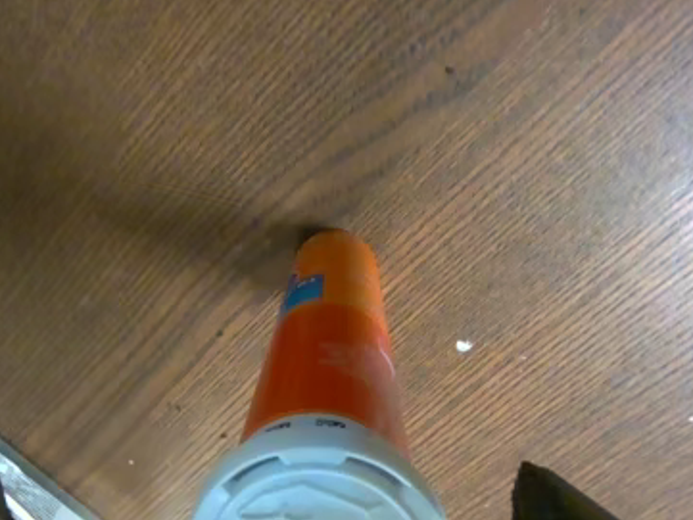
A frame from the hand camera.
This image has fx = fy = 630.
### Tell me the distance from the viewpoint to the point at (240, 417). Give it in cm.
22.3

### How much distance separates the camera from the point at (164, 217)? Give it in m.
0.203

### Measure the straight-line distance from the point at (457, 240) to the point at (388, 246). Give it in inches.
0.8

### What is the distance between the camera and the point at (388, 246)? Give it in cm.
20.7

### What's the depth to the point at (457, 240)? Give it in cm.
20.7

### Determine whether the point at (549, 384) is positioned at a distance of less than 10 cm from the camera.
no

